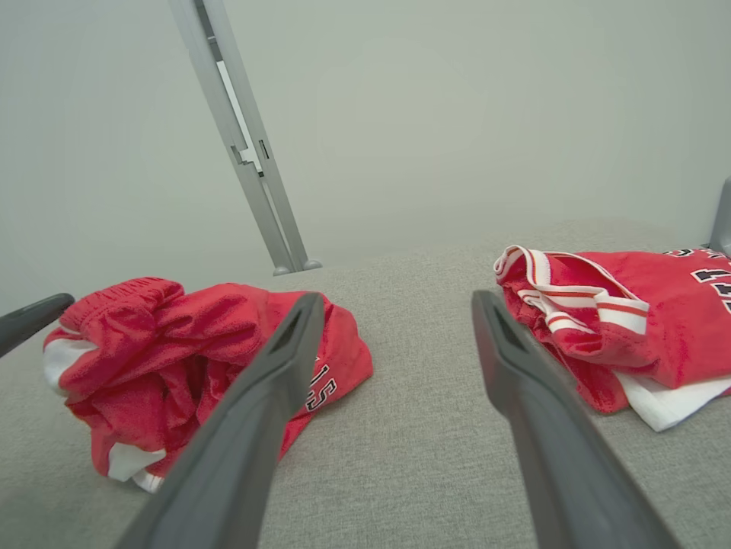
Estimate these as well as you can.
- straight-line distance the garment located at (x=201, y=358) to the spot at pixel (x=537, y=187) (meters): 0.732
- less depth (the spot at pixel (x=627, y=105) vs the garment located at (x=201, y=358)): garment located at (x=201, y=358)
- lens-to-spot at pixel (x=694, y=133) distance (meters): 0.705
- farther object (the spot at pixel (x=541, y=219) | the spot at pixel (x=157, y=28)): spot at pixel (x=541, y=219)
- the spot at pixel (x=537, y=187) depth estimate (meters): 0.758
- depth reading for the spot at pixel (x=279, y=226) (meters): 0.800
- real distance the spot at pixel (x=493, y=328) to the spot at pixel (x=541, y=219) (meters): 0.793
